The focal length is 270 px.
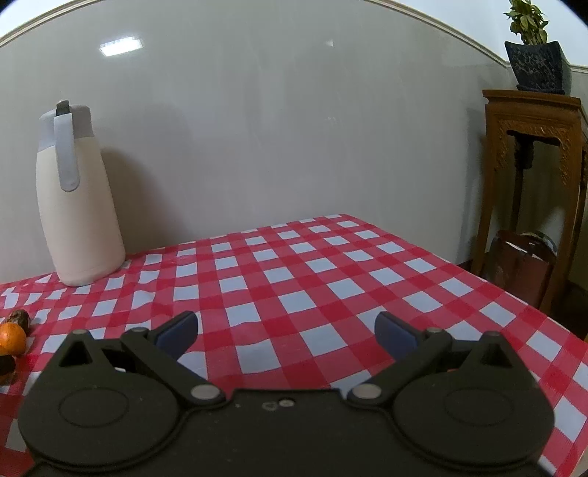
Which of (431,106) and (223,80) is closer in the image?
(223,80)

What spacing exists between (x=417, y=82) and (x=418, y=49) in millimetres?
105

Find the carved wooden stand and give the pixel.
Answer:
(571, 162)

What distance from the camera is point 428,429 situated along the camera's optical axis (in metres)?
0.04

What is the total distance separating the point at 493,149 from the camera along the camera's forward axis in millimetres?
568

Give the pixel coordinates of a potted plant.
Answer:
(534, 54)

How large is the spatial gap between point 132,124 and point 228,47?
0.737 feet

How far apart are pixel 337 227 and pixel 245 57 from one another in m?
0.36

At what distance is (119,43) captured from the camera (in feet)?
1.06

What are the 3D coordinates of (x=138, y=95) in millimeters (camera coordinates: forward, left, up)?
(376, 263, 272)

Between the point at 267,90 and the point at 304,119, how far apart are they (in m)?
0.09

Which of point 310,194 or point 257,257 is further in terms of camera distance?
point 310,194

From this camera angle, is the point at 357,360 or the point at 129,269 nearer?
the point at 357,360

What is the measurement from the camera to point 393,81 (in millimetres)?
525

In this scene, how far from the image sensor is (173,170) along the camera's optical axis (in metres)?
0.45

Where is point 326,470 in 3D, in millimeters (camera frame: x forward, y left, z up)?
(35, -7, -38)

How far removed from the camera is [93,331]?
228 mm

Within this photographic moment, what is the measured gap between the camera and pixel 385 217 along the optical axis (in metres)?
0.64

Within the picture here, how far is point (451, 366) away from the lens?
0.245ft
